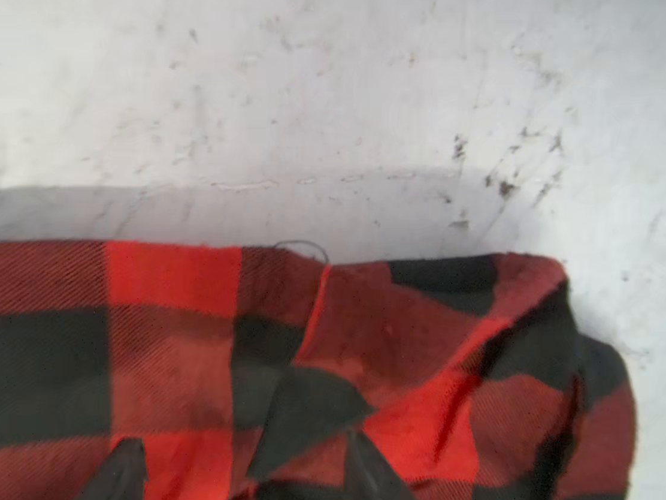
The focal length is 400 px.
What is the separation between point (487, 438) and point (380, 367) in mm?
50

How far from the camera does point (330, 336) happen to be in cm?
13.0

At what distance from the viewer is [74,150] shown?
0.104 meters

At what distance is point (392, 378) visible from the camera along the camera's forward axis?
0.433 ft

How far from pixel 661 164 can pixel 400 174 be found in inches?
3.68

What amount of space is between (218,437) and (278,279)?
50 millimetres

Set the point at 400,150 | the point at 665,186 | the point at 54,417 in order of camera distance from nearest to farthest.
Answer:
the point at 54,417
the point at 400,150
the point at 665,186

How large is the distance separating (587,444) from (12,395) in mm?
185

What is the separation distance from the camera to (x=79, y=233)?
4.29 inches

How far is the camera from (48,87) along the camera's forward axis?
0.098 m

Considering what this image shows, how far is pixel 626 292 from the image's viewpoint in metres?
0.175

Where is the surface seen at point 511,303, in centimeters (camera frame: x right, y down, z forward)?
(5.1, 1.4, 13.7)

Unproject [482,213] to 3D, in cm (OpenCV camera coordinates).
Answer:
(4.7, -1.2, 15.0)

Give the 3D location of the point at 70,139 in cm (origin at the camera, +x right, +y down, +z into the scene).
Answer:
(-7.6, -3.0, 10.3)

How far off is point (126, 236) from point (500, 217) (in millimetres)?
123

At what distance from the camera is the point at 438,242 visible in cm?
14.7

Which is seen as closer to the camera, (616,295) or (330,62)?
(330,62)

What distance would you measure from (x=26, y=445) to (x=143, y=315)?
0.159 feet

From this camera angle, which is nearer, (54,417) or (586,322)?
(54,417)

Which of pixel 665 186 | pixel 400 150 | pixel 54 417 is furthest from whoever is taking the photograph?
pixel 665 186

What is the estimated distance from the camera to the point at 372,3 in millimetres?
123

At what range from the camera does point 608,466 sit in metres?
0.170
